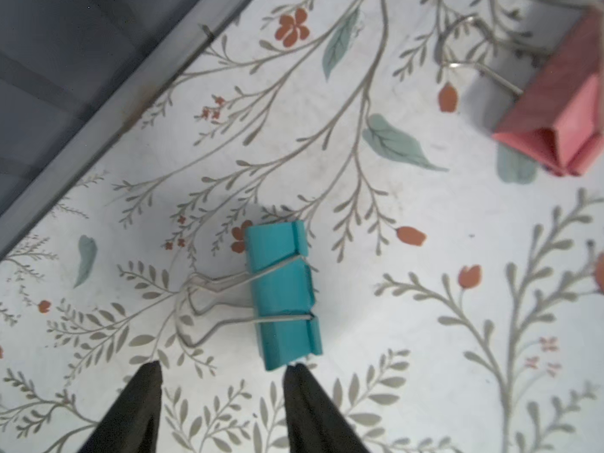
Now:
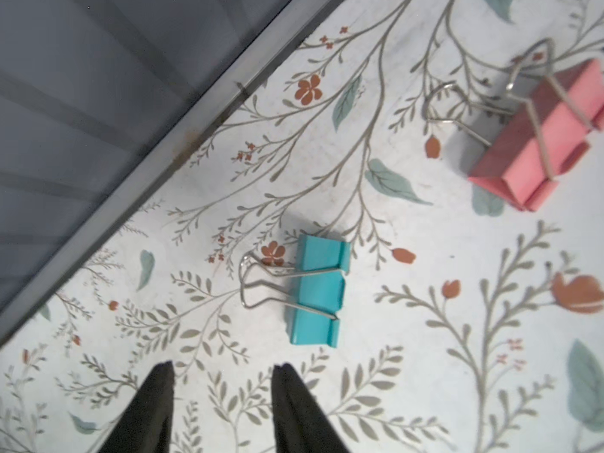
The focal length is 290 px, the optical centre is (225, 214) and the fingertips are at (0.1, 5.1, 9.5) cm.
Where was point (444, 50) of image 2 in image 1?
out of view
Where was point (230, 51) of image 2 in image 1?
out of view
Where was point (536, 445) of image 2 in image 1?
out of view
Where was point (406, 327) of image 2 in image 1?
[414, 325]
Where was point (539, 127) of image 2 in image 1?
out of view
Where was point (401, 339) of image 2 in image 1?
[407, 341]
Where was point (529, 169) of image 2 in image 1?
[580, 117]
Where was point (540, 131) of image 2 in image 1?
out of view
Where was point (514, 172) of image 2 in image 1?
[566, 120]
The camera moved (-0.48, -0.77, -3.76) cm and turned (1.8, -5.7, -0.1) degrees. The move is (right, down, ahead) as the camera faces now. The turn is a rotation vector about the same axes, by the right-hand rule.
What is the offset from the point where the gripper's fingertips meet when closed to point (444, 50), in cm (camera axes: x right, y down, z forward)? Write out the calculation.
Same point in image 1: out of view, so can't triangulate
Depth by eye ≈ 14.3 cm
Right of the camera ≈ 10.8 cm
Down from the camera ≈ -7.6 cm
Offset = (right, down, depth) − fingertips = (10.8, -7.6, 14.3) − (0.1, 5.1, 9.5) = (10.7, -12.7, 4.8) cm
Is that point where the fingertips would close? no
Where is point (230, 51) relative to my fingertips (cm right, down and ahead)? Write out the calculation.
Same point in image 1: out of view, so can't triangulate
Depth by eye ≈ 20.6 cm
Right of the camera ≈ 0.3 cm
Down from the camera ≈ -10.8 cm
Offset = (right, down, depth) − fingertips = (0.3, -10.8, 20.6) − (0.1, 5.1, 9.5) = (0.2, -15.9, 11.1) cm
Is that point where the fingertips would close? no
